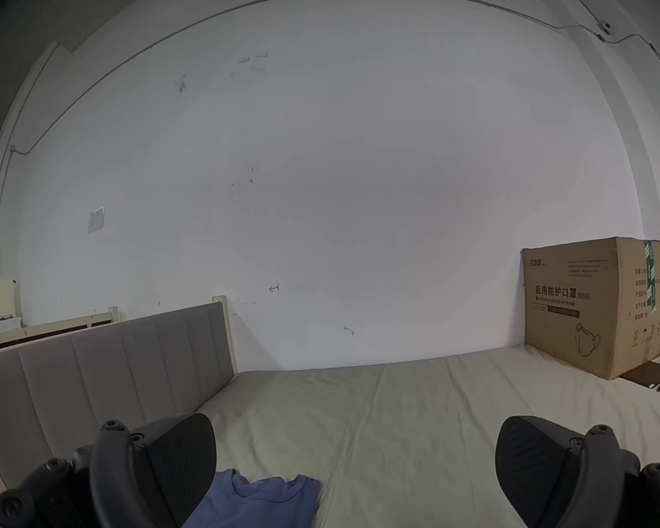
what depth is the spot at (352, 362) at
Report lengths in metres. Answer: 1.142
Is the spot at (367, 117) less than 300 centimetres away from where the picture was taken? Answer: Yep
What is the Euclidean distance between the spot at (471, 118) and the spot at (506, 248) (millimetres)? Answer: 734
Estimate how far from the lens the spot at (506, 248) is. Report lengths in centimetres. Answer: 109.2
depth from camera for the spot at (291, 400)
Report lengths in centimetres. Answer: 80.9
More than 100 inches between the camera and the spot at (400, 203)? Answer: Nope
